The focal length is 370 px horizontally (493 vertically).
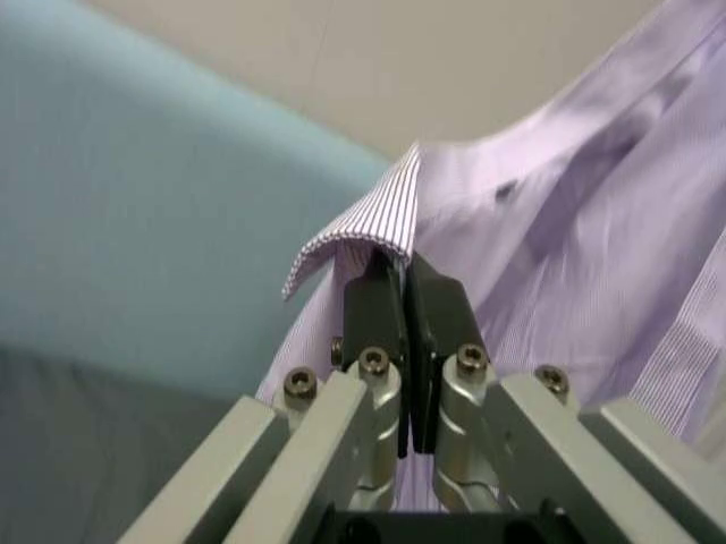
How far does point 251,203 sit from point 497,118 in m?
0.476

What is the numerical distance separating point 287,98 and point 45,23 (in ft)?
1.018

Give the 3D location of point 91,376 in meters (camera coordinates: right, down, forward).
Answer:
(-0.392, 0.112, 0.532)

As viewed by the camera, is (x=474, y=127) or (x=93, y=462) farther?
(x=474, y=127)

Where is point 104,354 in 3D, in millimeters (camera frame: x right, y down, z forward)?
(-385, 90, 551)

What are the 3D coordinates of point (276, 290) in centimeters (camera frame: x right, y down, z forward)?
(-13.3, 1.9, 58.5)

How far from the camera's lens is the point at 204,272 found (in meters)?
0.548

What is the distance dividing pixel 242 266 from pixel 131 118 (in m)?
0.204

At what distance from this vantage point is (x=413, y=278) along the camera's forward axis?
119mm

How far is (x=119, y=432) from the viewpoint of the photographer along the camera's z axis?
489 mm

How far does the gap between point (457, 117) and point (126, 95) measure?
0.529m

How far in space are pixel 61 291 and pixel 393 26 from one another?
1.910 feet

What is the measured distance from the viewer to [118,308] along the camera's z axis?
1.759ft

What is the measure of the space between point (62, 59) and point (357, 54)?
1.317ft

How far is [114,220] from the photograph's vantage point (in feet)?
1.638

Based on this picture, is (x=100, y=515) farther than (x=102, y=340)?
No

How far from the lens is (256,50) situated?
0.580 metres

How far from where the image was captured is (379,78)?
2.069ft

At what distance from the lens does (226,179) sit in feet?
1.692

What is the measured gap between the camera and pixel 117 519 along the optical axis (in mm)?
414

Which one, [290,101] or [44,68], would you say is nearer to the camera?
[44,68]
